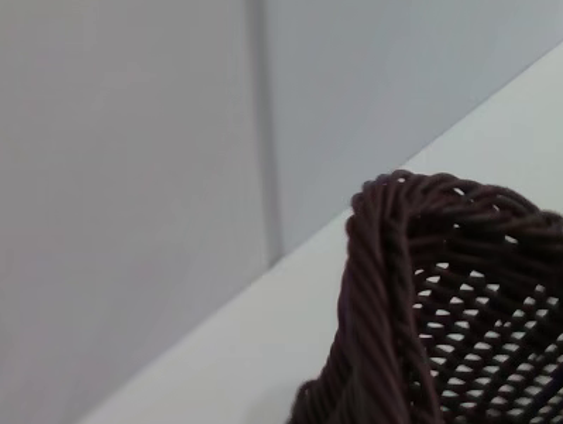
What's the camera's distance to the point at x=491, y=74, in cm?
63.1 centimetres.
the depth at the point at x=189, y=414, in cm?
48.8 centimetres.
Where along the depth axis is the point at x=33, y=414, counting from the camera, in cm?
45.2 centimetres.
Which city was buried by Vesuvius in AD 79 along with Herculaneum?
Pompeii
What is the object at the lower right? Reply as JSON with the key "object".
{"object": "wicker basket"}
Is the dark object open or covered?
Open
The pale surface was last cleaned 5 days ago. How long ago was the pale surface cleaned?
It was last cleaned 5 days ago.
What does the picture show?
A dark brown wicker basket is at the lower right on a plain white surface, with a pale grey panelled wall behind it.
Find the distance between the point at x=212, y=296 and the camera. Report lengths in cm.
51.8 centimetres.
